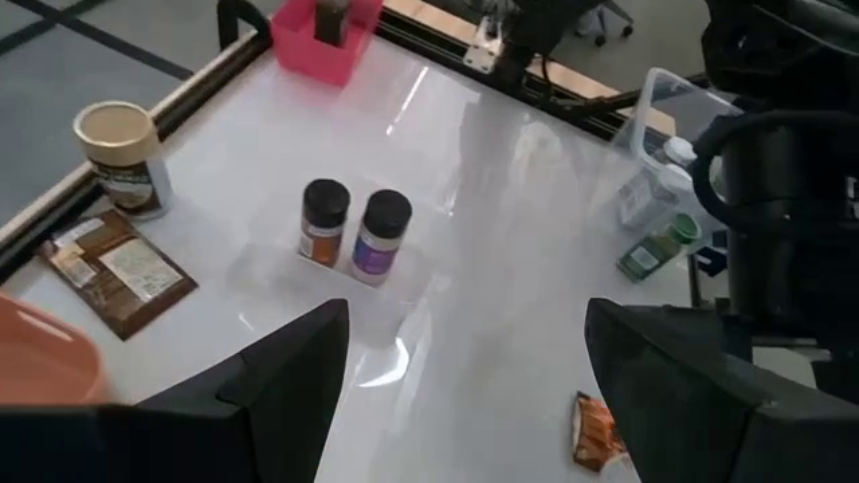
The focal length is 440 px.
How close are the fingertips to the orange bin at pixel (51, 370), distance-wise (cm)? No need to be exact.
42 centimetres
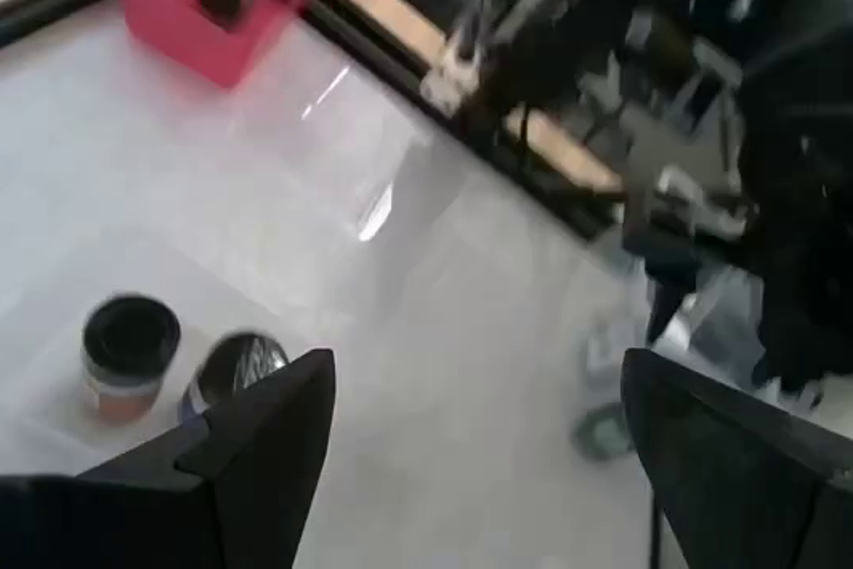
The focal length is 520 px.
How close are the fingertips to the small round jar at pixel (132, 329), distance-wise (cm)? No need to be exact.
23 centimetres
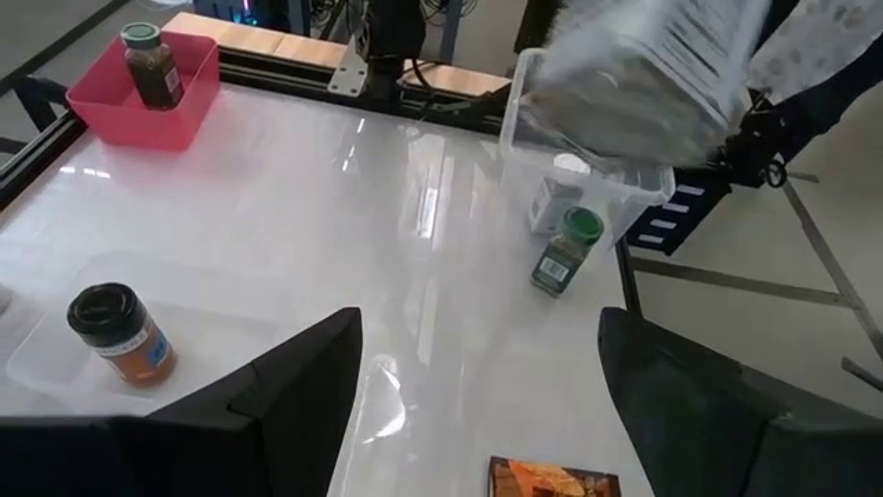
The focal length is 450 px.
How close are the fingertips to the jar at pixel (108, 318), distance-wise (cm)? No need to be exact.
34 centimetres
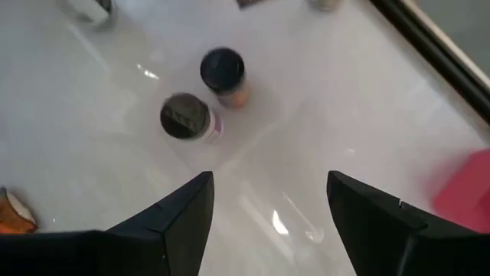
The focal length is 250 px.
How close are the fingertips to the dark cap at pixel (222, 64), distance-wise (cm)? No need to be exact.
17 centimetres
